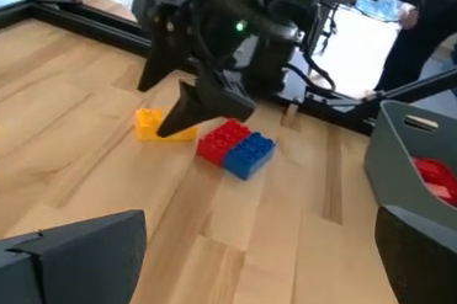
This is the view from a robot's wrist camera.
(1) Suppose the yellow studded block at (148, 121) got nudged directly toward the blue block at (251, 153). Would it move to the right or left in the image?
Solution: right
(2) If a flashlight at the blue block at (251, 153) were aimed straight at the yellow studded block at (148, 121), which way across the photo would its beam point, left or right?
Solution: left
